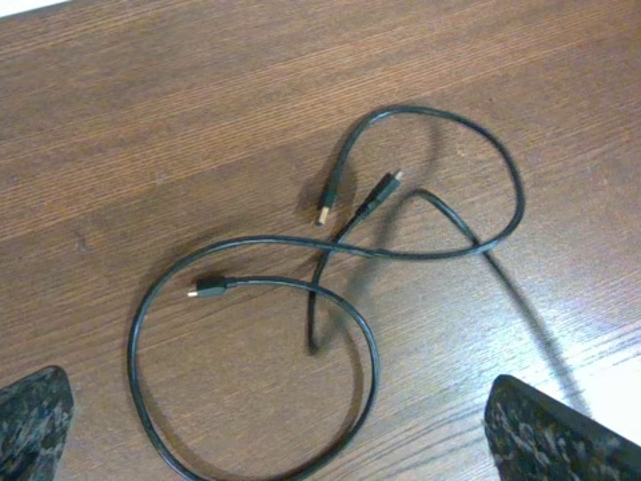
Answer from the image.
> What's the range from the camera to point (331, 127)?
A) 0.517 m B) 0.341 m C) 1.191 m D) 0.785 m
B
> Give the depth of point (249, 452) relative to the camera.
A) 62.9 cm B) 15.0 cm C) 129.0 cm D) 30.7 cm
D
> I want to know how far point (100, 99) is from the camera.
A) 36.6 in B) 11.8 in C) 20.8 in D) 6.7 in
B
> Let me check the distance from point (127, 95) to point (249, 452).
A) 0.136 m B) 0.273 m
B
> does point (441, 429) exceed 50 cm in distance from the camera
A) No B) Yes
A
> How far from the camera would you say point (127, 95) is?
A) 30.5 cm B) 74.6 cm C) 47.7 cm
A
